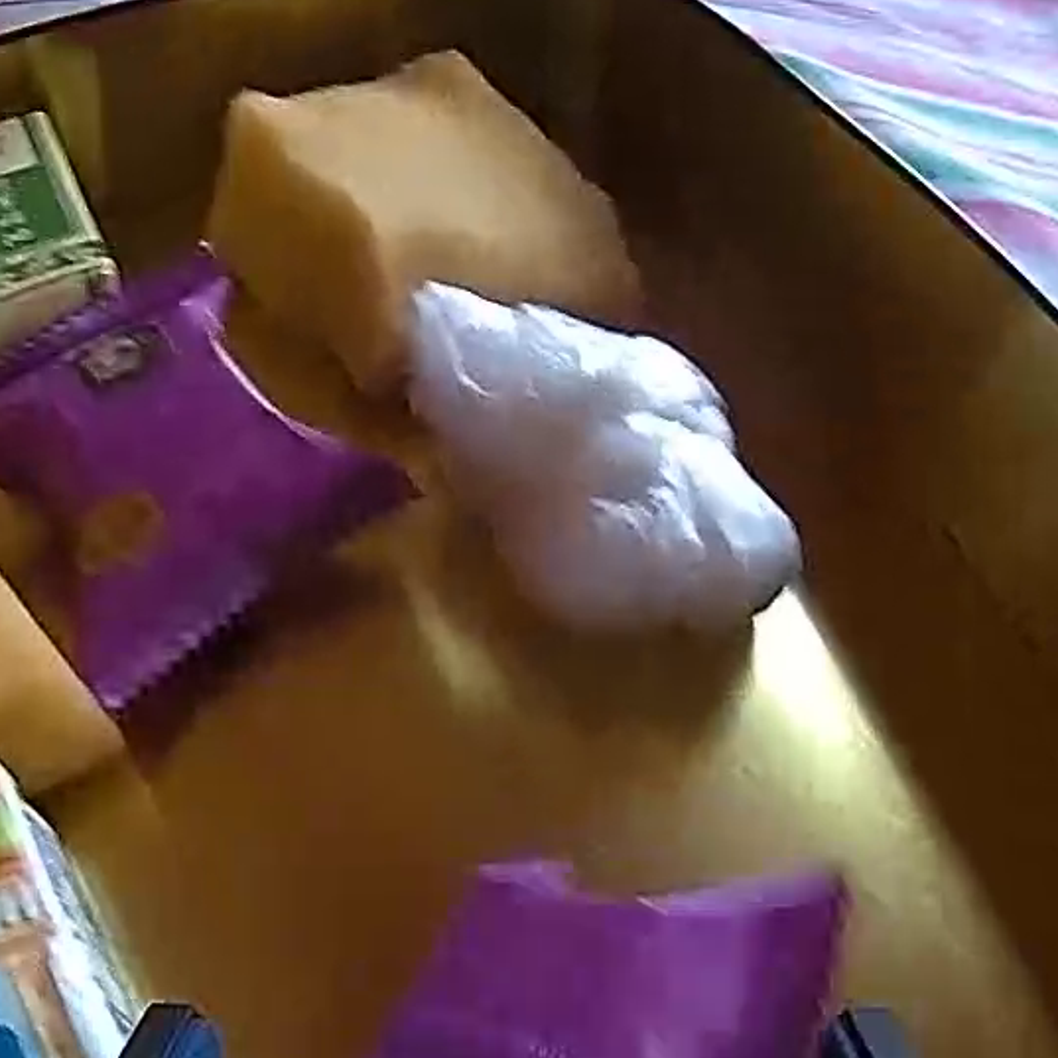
Operator: With a barrier placed midway between the white fluffy wad and the tan sponge block at 426,217, which side of it in the image, left or right, would the arm reach to grab the tan sponge block at 426,217?
A) right
B) left
Robot: B
Operator: Suppose the frame were flipped horizontally; would the white fluffy wad then be leftward of the tan sponge block at 426,217?
A) no
B) yes
Robot: B
